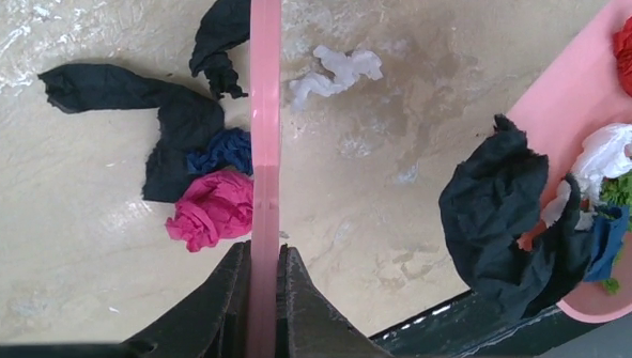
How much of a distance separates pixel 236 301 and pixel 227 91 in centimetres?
22.6

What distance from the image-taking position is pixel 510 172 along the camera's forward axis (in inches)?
7.05

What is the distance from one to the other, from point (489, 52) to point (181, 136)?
23.5cm

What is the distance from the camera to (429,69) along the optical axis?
0.344 meters

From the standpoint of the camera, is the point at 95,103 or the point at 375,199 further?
the point at 375,199

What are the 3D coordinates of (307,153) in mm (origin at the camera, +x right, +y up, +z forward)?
(-7, 19, 347)

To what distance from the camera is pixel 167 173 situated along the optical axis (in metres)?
0.321

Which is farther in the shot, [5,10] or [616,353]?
[616,353]

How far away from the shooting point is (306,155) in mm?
347

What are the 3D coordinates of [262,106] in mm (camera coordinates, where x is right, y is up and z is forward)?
(-18, 23, 148)

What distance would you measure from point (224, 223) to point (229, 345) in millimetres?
246

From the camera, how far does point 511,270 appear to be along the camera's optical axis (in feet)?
0.611

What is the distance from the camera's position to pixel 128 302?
14.15 inches

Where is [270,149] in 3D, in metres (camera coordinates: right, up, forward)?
(-0.016, 0.010, 0.152)

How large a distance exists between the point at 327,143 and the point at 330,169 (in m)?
0.021

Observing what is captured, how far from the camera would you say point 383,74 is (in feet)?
1.105

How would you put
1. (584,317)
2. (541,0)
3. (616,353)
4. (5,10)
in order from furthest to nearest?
(616,353), (541,0), (5,10), (584,317)

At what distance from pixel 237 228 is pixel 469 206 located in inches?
7.37

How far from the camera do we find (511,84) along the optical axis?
36.5 cm

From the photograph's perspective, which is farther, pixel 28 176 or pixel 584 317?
pixel 28 176

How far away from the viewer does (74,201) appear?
31.8 cm

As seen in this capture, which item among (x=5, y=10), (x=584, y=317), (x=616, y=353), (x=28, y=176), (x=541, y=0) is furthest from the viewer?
(x=616, y=353)

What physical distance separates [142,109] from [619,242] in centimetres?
28.2
